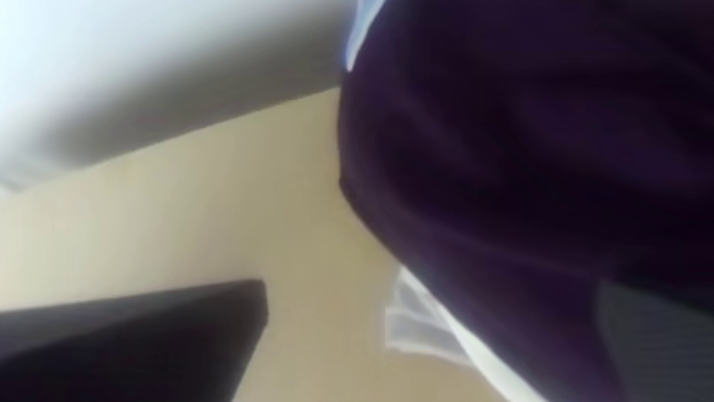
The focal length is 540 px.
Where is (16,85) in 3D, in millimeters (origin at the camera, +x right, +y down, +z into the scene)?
(-564, -172, 737)

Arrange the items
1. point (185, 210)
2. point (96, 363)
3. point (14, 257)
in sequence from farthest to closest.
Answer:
point (14, 257) → point (185, 210) → point (96, 363)

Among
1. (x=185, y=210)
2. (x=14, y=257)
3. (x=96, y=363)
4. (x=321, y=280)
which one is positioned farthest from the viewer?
(x=14, y=257)

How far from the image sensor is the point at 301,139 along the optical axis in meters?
0.380

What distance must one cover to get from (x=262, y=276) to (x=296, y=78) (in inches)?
16.57

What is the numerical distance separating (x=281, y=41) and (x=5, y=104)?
554 mm

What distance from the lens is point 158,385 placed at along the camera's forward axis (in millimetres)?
76

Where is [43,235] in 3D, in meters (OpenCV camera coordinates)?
(-0.365, 0.046, 0.546)

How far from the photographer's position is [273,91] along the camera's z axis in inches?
29.66

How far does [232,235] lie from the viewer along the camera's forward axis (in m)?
0.388

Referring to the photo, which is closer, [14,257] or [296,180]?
[296,180]

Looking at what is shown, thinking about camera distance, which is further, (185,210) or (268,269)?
(185,210)

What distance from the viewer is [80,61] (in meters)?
0.684

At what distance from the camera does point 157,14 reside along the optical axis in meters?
0.591

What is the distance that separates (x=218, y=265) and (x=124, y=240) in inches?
5.11

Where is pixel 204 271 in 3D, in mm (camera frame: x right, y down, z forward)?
(-116, 54, 393)

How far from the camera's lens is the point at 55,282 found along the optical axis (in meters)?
0.505

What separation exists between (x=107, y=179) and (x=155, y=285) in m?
0.148

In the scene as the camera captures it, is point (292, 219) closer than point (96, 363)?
No

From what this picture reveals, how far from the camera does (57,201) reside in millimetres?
548

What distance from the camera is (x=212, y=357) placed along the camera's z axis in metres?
0.090

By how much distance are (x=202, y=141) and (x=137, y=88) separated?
394mm

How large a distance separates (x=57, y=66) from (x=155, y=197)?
41.3 centimetres
